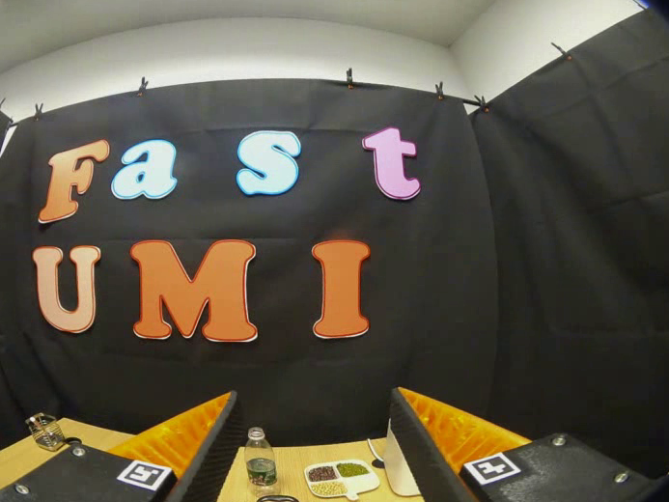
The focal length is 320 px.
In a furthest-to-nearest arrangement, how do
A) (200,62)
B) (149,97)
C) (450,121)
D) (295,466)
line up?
(200,62) > (450,121) > (149,97) > (295,466)

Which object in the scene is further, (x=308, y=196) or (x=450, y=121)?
(x=450, y=121)

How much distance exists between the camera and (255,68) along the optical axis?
128.7cm

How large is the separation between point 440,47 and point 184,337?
100.48 inches

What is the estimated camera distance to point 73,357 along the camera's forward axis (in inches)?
23.49

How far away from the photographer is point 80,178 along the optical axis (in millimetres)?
706

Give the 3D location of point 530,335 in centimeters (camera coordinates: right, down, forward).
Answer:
(56.8, 26.5, 72.3)

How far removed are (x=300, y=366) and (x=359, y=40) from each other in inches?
82.14

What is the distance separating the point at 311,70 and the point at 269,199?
109.1cm

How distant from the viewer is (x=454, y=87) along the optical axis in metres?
1.654

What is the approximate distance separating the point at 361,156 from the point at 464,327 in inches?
26.07

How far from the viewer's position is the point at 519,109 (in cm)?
80.7

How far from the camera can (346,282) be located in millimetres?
824

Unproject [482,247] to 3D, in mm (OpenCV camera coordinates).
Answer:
(471, -15, 901)

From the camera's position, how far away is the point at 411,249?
0.877 m

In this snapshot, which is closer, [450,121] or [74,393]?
[74,393]

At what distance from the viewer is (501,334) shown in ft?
2.722

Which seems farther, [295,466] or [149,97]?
[149,97]

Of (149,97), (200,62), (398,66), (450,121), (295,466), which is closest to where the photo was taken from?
(295,466)

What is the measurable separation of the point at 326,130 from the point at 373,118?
18.0 centimetres

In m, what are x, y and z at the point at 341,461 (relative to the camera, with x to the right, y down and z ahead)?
(0.027, 0.533, 0.537)

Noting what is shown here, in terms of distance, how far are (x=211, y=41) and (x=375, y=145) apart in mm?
1275

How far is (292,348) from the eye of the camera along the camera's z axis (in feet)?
2.496
